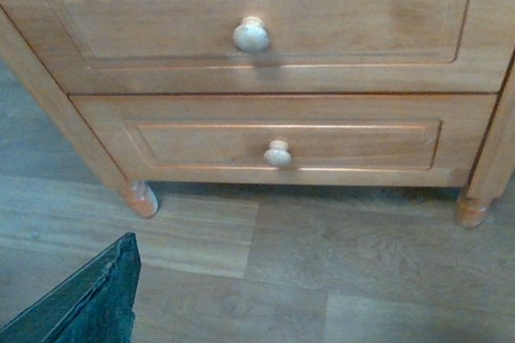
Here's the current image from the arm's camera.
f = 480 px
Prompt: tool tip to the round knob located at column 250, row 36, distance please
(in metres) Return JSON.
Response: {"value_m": 0.250}

